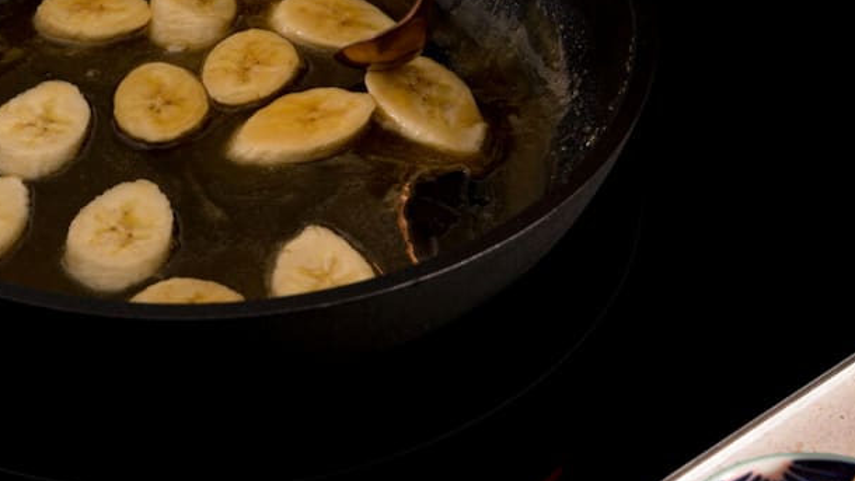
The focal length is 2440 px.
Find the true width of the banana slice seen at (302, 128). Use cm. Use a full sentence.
The real width of the banana slice seen at (302, 128) is roughly 2.6 centimeters.
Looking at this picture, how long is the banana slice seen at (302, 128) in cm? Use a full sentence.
In the real world, the longest dimension of the banana slice seen at (302, 128) is about 5.4 centimeters.
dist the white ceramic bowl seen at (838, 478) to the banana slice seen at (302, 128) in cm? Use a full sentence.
distance from the white ceramic bowl seen at (838, 478) to the banana slice seen at (302, 128) is roughly 24.9 centimeters
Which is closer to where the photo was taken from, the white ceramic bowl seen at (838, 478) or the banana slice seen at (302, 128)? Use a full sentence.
Looking at the white ceramic bowl seen at (838, 478) and the banana slice seen at (302, 128), the camera sits closer to the white ceramic bowl.
